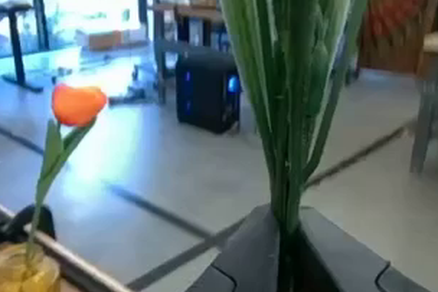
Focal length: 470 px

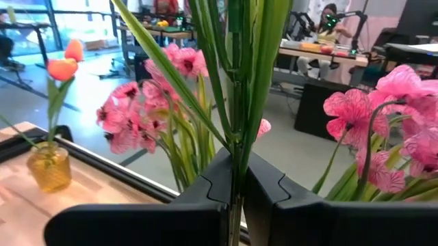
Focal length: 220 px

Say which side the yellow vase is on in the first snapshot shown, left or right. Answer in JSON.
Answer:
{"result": "left"}
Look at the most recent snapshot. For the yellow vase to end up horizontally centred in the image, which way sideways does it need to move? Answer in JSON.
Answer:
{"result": "right"}
